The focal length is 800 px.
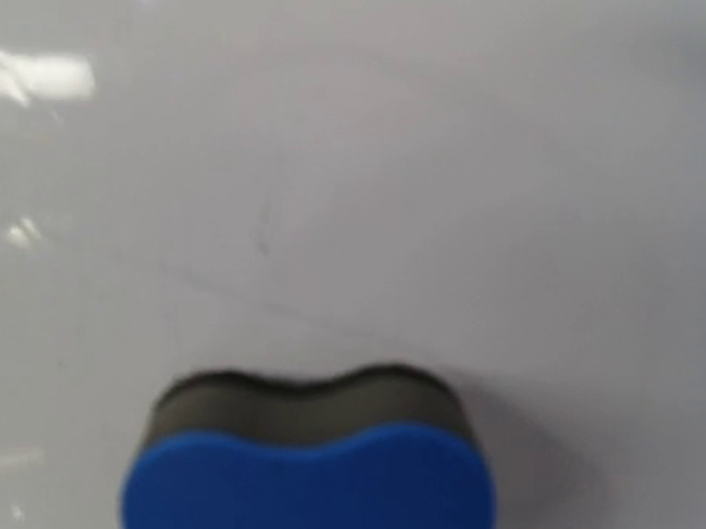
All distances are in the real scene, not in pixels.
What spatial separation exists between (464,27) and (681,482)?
0.234 feet

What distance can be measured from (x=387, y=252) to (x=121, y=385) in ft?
0.126

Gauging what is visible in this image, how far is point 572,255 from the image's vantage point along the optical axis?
4.10 inches

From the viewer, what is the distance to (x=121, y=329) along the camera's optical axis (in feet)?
0.326

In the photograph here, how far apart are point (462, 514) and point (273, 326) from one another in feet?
0.110

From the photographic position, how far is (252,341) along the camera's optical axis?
10.1cm

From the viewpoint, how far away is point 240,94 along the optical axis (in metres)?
0.097

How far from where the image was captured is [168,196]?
0.320 feet

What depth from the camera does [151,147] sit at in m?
0.096

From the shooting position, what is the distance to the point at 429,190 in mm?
101

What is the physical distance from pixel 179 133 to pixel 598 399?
66mm

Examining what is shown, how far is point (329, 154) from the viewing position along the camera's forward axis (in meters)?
0.099

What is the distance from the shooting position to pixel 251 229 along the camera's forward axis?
3.90 inches

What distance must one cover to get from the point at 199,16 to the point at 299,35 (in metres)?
0.013

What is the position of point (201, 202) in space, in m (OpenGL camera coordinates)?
(-0.019, 0.008, -0.098)

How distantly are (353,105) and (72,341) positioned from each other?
47mm

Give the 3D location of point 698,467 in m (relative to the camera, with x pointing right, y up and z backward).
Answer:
(0.050, -0.030, -0.111)

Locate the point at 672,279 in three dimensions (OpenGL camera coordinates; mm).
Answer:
(44, -2, -106)
